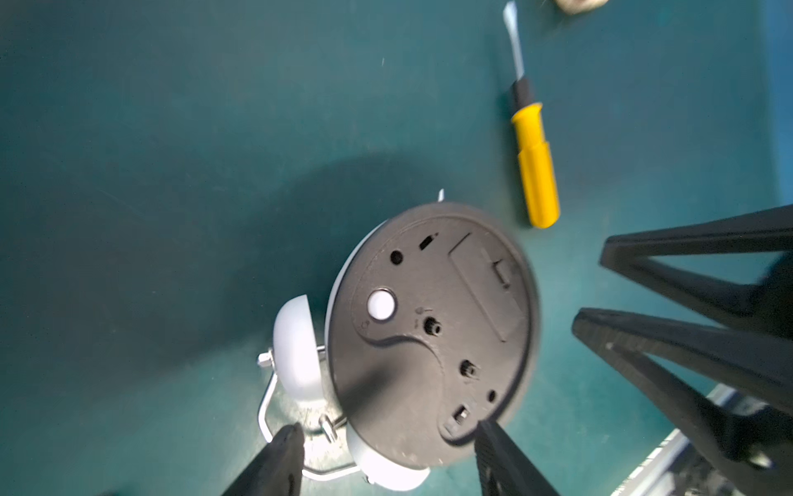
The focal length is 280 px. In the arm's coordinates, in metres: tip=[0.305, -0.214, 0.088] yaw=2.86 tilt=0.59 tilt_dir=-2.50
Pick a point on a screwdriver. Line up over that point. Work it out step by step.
Screwdriver: at (535, 160)
Spot straight below the gripper: (372, 396)
Gap right in the image: about 0.135 m
Gap up in the image: about 0.119 m
Image right, in the arm's axes = (cos(yaw), sin(yaw)) = (cos(2.86), sin(2.86)) = (-0.961, 0.278)
Image up, in the arm's axes = (-sin(yaw), cos(yaw)) = (-0.278, -0.961)
Move = gap right * image right + gap up * image up = 0.135 * (-0.961, 0.278) + 0.119 * (-0.278, -0.961) = (-0.163, -0.077) m
Goal = tip + move = (0.305, -0.214) + (-0.163, -0.077) = (0.142, -0.291) m
Length of the move = sqrt((-0.163)^2 + (-0.077)^2) = 0.180 m
Lined up before moving (within 0.02 m)? 0.180 >= 0.02, so no
